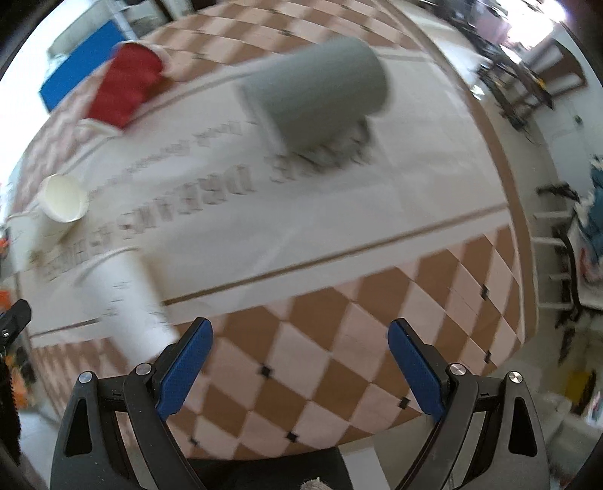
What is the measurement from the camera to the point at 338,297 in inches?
7.58

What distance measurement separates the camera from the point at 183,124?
200 mm

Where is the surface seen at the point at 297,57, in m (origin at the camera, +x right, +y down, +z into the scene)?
(-0.001, -0.139, 0.119)

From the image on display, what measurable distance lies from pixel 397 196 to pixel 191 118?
0.229 metres

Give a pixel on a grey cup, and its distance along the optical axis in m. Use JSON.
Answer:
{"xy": [320, 94], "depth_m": 0.130}

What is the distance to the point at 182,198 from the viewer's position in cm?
19.6

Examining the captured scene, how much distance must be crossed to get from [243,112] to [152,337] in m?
0.247

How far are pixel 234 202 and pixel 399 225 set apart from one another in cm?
14.8

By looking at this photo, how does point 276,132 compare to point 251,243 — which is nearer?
point 276,132

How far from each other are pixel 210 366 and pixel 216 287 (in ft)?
0.255

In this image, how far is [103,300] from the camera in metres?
0.191

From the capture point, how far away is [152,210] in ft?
0.643

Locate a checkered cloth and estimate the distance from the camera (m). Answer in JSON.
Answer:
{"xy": [320, 339], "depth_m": 0.191}

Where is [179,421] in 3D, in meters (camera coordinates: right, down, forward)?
(-0.135, 0.185, 0.185)

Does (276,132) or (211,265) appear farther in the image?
(211,265)

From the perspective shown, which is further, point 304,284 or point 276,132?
point 304,284

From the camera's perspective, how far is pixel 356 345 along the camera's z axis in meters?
0.191

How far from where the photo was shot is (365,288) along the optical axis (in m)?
0.193

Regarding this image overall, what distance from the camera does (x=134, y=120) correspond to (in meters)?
0.201
